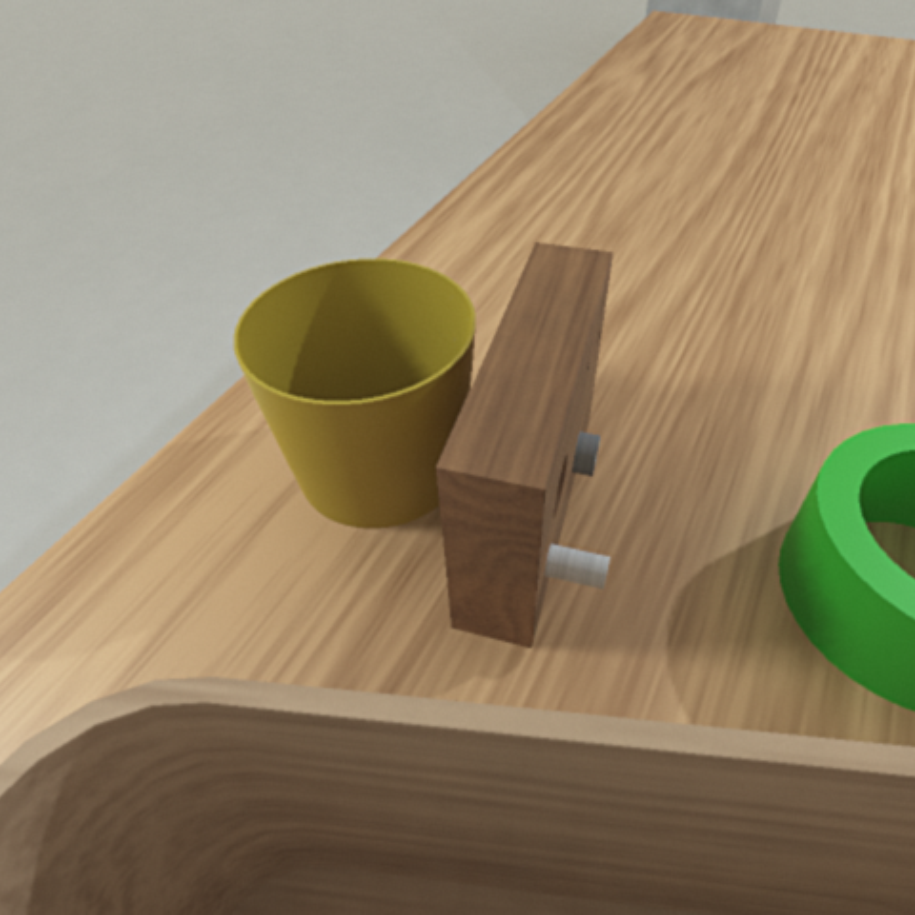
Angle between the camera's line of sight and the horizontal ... 47°
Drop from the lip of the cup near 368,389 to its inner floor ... 0.077m
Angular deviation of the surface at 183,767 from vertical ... 0°
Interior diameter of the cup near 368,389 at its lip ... 0.094m
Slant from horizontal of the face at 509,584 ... 90°
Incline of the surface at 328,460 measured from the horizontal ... 84°
